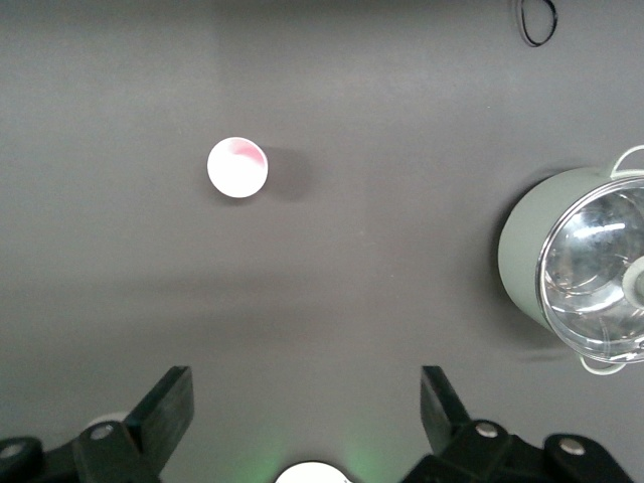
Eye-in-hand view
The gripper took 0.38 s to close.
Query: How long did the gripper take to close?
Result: It took 0.38 s to close.
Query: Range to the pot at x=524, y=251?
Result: About 52.3 cm
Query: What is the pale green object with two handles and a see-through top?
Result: It is a cooking pot with a clear lid.
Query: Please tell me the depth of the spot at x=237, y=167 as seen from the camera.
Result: About 54.8 cm
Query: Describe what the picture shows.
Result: Two black gripper fingers reach over a grey surface with a pale green pot with a clear lid on the right, a small round white object with a pink tint, a thin black loop at the top, and part of another white object at the bottom.
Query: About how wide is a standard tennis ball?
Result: A standard tennis ball is about 6.7 centimetres across.
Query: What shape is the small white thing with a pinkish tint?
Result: Round, like a circle.
